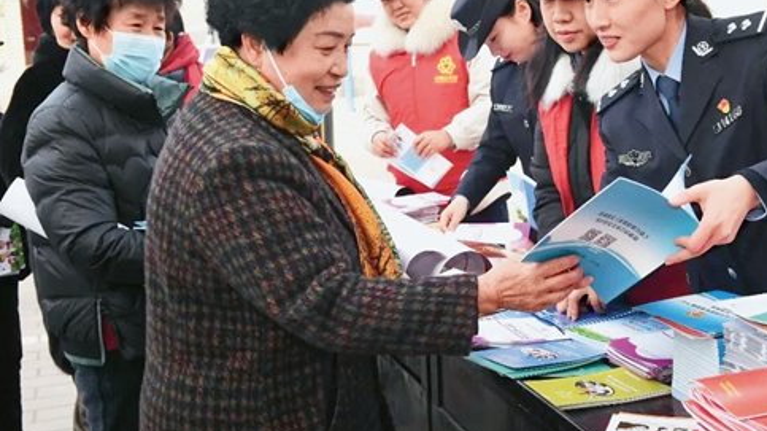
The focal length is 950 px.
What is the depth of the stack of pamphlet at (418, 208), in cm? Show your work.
Edges: (388, 198), (439, 215)
Physical size ≈ 18.4 cm
Apparent size = √((439 − 388)² + (215 − 198)²) = 54 px
Depth = focal length × physical size ÷ apparent size = 950 × 18.4 ÷ 54 = 323.7 cm
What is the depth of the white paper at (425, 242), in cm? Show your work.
Edges: (378, 212), (490, 266)
Physical size ≈ 25.9 cm
Apparent size = √((490 − 378)² + (266 − 212)²) = 124 px
Depth = focal length × physical size ÷ apparent size = 950 × 25.9 ÷ 124 = 198.4 cm
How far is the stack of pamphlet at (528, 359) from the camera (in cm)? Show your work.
Edges: (475, 362), (605, 349)
Physical size ≈ 23.8 cm
Apparent size = √((605 − 475)² + (362 − 349)²) = 131 px
Depth = focal length × physical size ÷ apparent size = 950 × 23.8 ÷ 131 = 172.6 cm
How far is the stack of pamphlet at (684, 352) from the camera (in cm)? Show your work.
Edges: (683, 297), (683, 401)
Physical size ≈ 16.7 cm
Apparent size = 401 − 297 = 104 px
Depth = focal length × physical size ÷ apparent size = 950 × 16.7 ÷ 104 = 152.5 cm
